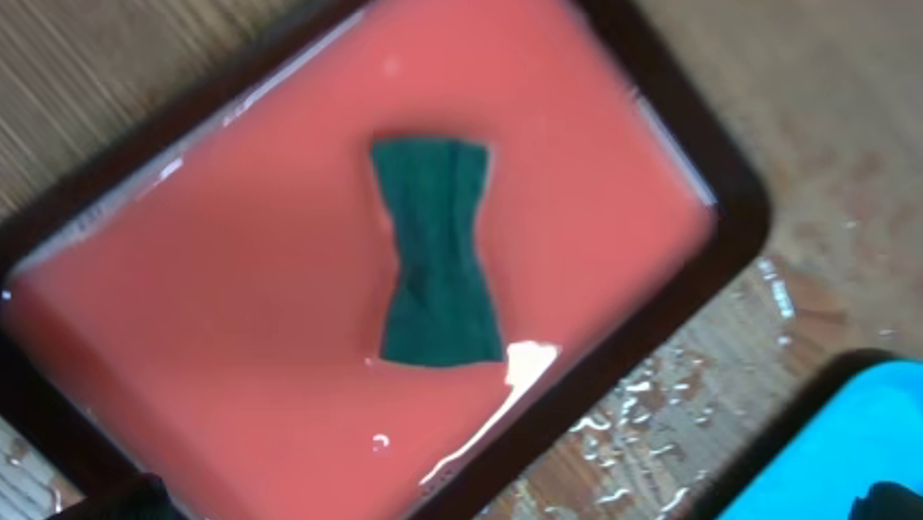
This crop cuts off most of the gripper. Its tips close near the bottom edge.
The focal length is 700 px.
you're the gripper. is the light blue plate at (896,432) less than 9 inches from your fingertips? No
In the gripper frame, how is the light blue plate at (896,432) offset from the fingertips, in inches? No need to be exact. 8 inches to the right, 6 inches down, 8 inches forward
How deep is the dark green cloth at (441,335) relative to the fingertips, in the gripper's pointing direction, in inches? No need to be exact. ~7 inches
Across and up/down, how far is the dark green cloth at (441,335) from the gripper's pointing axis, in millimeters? 28 millimeters to the left, 75 millimeters down
